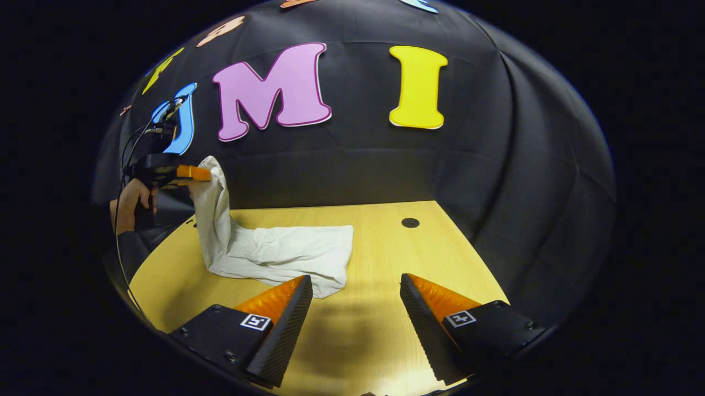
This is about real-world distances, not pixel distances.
1. What's the length of the vector from the spot at 425,208 to the spot at 465,263?
~27 cm
2. Report the depth value at the spot at 465,263.
~32 cm
3. Tell me how far into the scene the spot at 281,80 sits, measured from the camera.
~33 cm
4. How far into the scene is the spot at 427,109, counting from the camera?
~38 cm
5. From the camera's point of view, is the spot at 425,208 or the spot at 340,227 farther away?
the spot at 425,208
6. Does the spot at 332,308 sit beyond the 20 cm mark from the camera?
yes
7. distance the spot at 332,308 and the spot at 427,109
~57 cm
